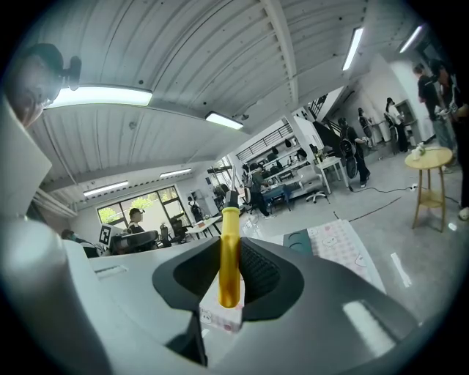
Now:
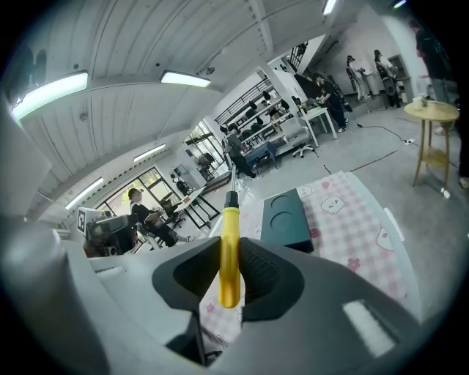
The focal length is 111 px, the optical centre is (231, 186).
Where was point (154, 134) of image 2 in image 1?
[184, 158]
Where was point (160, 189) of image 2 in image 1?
[174, 207]
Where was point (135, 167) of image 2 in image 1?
[157, 181]
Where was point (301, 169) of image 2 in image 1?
[312, 214]
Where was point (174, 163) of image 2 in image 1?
[193, 187]
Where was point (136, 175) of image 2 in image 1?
[155, 188]
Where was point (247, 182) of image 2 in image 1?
[259, 219]
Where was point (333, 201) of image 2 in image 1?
[330, 239]
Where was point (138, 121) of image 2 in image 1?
[174, 144]
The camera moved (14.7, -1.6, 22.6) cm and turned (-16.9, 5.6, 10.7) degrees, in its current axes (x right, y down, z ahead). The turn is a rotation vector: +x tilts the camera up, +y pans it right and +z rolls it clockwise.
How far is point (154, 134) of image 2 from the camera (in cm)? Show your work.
In image 1: (184, 158)
Lens distortion: too large to triangulate
Estimated depth: about 280.9 cm
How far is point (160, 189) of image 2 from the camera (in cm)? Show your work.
In image 1: (174, 207)
Lens distortion: too large to triangulate
Estimated depth: about 468.8 cm
